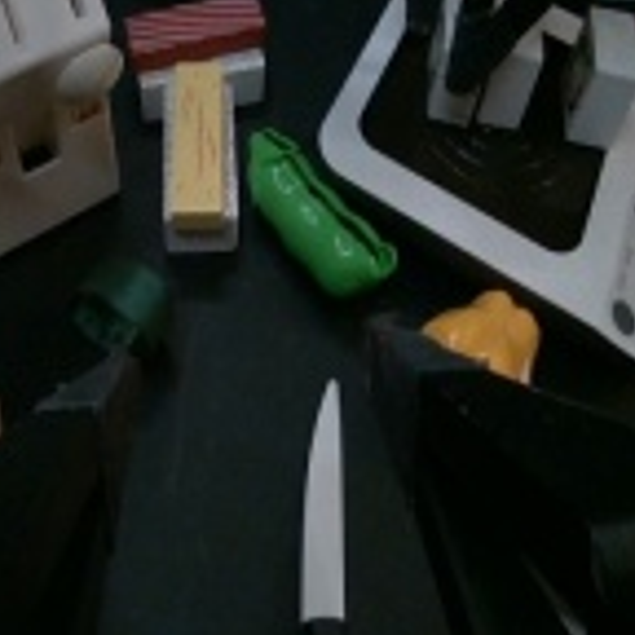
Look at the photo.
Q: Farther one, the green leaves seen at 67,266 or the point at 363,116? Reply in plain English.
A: This photo doesn't show any green leaves.
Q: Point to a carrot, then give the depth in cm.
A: This photo doesn't show any carrot.
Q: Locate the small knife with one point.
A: 315,518
